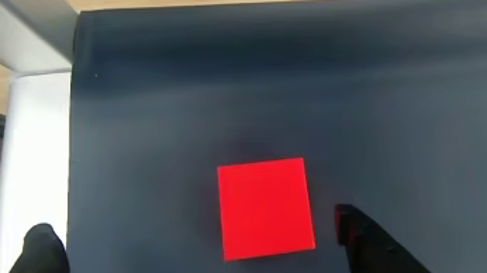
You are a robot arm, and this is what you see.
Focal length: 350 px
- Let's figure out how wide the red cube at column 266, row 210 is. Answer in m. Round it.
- My estimate is 0.03 m.
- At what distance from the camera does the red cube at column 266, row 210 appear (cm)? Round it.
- About 12 cm from the camera.
